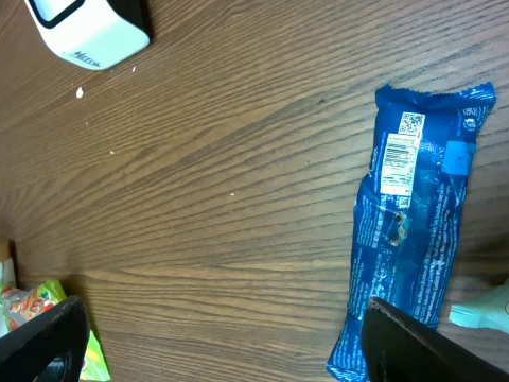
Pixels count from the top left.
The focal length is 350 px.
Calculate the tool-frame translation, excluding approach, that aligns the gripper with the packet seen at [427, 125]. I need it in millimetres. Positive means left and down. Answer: [-110, -26]
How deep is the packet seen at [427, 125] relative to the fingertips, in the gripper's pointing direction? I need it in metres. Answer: 0.11
